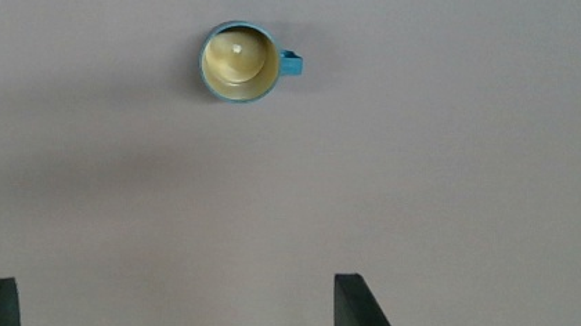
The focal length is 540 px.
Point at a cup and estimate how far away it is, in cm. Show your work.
Position in the image: (244, 61)
Edges: (208, 37), (272, 88)
Span in pixels = √((272 - 208)² + (88 - 37)²) = 82 px
Physical span ≈ 9.7 cm
Depth = focal length · physical span / span in pixels = 540 · 9.7 / 82 = 63.9 cm
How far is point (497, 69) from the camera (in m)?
0.627
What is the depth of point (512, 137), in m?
0.642
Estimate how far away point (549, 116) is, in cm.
63.6
